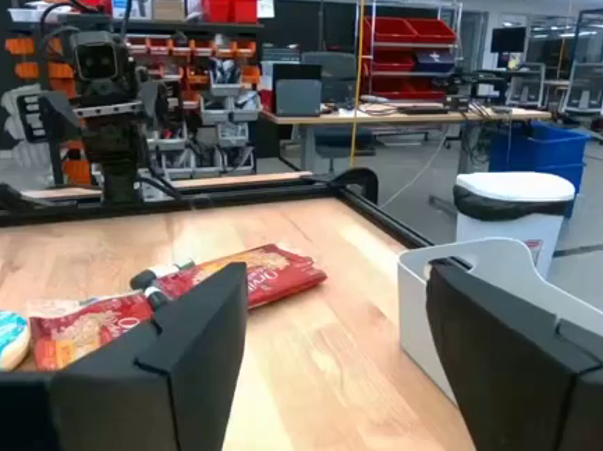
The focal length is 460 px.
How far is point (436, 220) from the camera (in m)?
2.797
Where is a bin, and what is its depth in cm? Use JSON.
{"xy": [510, 205], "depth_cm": 162.5}
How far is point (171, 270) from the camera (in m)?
0.513
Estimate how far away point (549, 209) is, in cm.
165.8
